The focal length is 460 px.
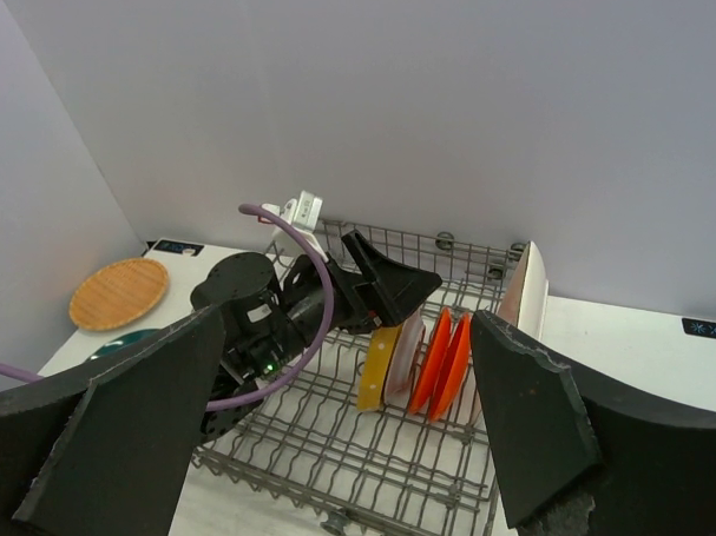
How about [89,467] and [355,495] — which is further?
[355,495]

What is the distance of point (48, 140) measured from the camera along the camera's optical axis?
78.3cm

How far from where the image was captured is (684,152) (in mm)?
555

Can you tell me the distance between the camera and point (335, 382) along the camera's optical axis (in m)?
0.686

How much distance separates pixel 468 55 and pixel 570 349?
1.454ft

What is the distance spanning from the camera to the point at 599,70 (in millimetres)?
524

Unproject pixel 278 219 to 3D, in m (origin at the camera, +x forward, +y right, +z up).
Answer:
(0.419, -0.071, 0.044)

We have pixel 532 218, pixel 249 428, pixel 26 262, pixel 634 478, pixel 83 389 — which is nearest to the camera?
pixel 634 478

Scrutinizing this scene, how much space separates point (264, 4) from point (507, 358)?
0.620m

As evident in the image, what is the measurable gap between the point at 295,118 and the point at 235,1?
0.169m

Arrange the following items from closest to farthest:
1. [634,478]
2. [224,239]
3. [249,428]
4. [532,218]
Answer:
[634,478], [249,428], [532,218], [224,239]

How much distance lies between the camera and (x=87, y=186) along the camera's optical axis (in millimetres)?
867

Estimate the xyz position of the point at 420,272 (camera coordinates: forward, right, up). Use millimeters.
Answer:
(474, 64, -5)

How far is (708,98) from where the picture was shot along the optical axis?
50.7 cm

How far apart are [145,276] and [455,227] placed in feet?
1.940

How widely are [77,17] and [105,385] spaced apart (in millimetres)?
801

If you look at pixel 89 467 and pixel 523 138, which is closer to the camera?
pixel 89 467

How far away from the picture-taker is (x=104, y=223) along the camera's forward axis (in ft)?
3.005

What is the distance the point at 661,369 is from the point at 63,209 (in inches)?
39.70

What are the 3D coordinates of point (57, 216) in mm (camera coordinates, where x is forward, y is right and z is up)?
(816, -531, 91)

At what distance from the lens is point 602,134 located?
0.573 meters

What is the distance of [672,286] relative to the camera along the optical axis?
2.252ft
